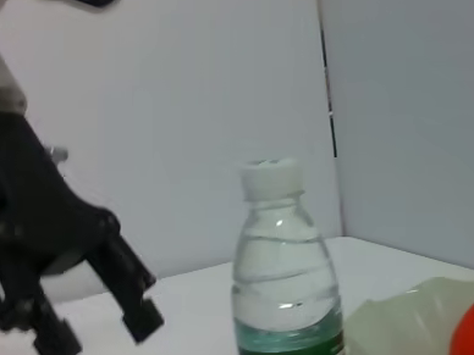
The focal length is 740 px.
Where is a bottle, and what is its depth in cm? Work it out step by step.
Pixel: (284, 294)
Endpoints: (233, 313), (340, 301)
Apparent size = √((340 − 233)² + (313 − 301)²) = 108 px
Physical size ≈ 5.9 cm
Depth = focal length × physical size ÷ apparent size = 740 × 5.9 ÷ 108 = 40.4 cm
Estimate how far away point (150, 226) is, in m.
0.885
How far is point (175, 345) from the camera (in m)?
0.649
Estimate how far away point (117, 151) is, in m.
0.861
